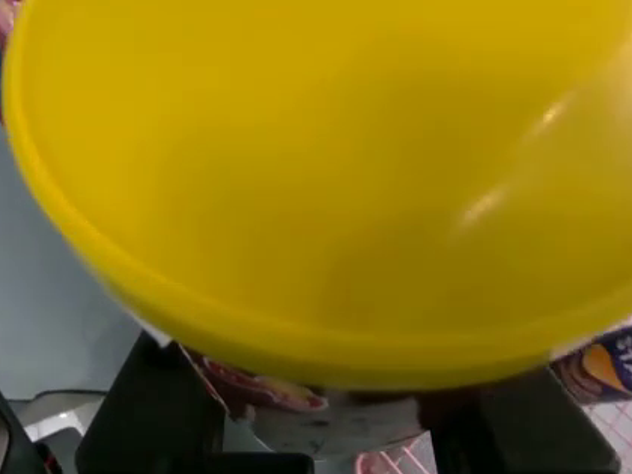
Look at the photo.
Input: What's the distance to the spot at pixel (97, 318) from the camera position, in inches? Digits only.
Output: 45.6
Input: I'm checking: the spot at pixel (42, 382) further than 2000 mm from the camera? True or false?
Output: false
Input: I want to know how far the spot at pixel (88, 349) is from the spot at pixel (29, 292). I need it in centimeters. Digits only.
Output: 22.3
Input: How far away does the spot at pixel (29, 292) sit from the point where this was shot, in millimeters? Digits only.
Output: 1170
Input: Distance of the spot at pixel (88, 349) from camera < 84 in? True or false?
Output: true
